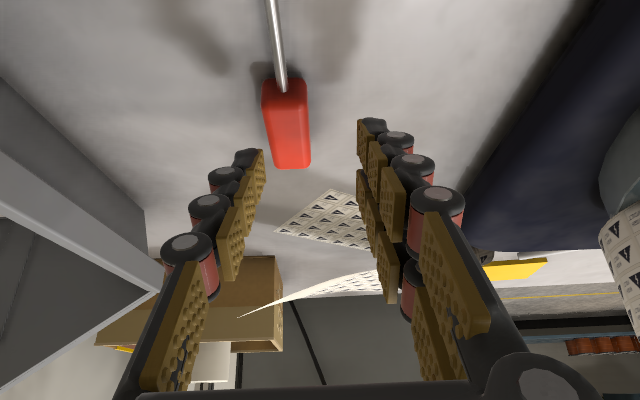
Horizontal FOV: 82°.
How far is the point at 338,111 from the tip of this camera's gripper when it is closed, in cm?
6.8

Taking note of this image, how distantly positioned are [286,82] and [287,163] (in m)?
0.058

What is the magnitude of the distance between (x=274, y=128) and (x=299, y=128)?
1.3cm

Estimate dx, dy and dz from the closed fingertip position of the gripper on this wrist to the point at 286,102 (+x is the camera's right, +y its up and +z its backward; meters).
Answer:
(-0.012, 0.039, -0.014)

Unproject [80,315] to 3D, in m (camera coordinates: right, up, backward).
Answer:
(-0.184, -0.089, -0.284)

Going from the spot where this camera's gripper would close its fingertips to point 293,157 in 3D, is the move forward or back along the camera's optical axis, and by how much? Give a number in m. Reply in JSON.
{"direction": "forward", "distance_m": 0.052}

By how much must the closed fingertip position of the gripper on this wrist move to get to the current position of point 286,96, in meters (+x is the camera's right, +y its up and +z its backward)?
(-0.012, 0.043, -0.015)

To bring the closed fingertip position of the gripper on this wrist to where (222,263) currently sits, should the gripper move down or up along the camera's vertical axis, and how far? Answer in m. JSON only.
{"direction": "down", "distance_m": 0.029}

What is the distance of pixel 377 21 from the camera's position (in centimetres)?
16.6

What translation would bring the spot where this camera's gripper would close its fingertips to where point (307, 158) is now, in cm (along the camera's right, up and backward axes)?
(-0.3, 1.6, -5.6)

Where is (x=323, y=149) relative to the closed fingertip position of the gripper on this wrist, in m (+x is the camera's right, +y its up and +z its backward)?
(0.007, 0.026, -0.084)

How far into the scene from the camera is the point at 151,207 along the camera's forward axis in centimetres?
32.2

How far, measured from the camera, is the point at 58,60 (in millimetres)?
179

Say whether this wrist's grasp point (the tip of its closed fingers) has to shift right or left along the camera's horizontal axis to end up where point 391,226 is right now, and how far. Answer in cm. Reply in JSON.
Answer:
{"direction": "right", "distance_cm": 2.6}

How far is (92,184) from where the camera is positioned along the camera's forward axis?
0.247 metres

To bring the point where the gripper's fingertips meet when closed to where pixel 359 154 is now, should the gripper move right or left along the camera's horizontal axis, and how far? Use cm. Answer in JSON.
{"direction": "right", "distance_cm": 2.3}

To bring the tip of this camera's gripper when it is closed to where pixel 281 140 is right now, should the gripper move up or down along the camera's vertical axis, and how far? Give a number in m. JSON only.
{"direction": "up", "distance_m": 0.024}

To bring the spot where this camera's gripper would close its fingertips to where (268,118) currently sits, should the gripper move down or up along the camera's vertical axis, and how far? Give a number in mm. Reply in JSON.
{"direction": "up", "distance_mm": 33}

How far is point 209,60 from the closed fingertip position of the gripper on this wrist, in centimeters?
7.9
